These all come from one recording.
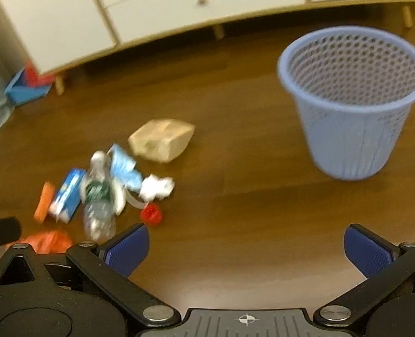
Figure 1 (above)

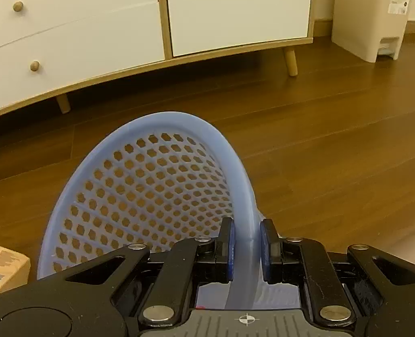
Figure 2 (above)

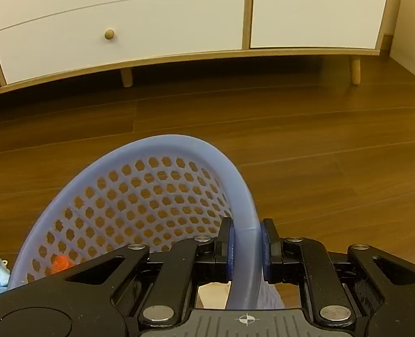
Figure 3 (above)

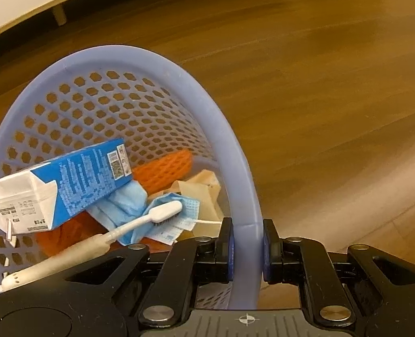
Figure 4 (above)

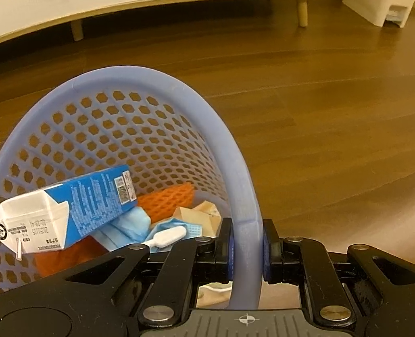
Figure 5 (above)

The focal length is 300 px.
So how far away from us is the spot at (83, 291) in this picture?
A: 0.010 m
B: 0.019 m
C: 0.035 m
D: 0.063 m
D
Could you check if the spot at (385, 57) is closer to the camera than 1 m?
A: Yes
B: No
A
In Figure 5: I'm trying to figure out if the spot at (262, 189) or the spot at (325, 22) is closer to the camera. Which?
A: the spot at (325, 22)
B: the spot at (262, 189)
B
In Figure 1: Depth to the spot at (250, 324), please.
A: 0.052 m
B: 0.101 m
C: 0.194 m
A
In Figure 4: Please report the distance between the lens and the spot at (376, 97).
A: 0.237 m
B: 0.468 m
B
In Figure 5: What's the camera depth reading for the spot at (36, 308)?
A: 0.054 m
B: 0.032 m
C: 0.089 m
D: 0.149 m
A
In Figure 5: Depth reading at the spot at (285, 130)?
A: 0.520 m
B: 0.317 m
A
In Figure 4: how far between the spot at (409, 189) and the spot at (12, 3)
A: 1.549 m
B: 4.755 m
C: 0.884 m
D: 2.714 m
C
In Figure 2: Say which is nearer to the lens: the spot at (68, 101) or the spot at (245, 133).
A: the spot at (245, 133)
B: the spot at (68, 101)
A
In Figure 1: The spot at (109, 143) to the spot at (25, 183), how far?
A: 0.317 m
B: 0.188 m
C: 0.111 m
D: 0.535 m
A
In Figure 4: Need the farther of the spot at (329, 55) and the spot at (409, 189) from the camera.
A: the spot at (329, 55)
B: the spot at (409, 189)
A
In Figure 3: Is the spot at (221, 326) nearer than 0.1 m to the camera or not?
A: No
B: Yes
B
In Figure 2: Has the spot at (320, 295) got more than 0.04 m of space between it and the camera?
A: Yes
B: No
A
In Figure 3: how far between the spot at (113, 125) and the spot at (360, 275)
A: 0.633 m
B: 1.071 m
A
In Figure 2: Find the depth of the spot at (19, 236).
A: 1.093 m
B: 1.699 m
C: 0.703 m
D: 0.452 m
D
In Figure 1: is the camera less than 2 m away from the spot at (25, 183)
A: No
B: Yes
B
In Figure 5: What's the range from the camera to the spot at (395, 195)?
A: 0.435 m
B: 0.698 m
A
